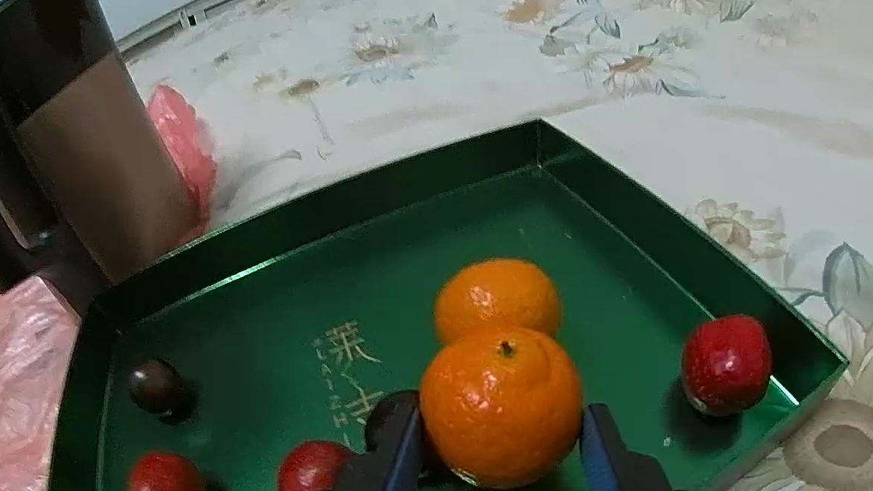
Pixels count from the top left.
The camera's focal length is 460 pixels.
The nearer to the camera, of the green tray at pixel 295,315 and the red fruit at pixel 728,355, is the red fruit.
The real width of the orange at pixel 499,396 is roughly 4.0 centimeters.
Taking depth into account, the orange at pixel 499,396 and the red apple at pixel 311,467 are 6.1 centimeters apart.
